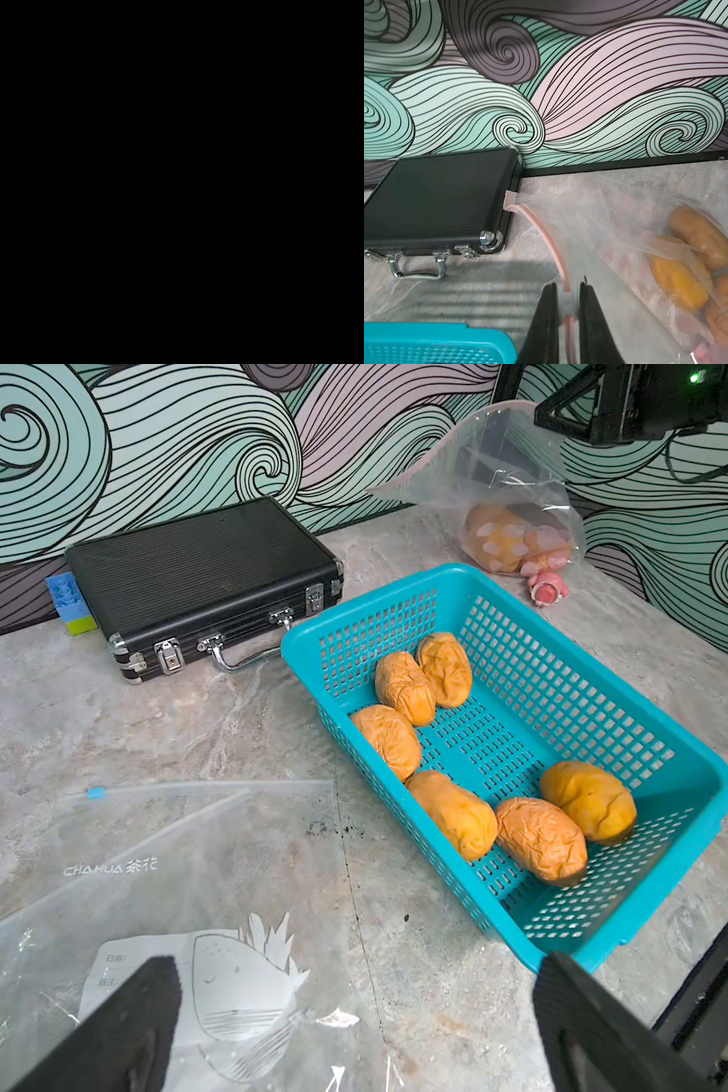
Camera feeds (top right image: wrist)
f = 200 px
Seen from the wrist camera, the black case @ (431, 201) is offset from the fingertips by 26 cm left.
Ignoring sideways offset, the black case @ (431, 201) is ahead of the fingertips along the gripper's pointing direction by 26 cm.
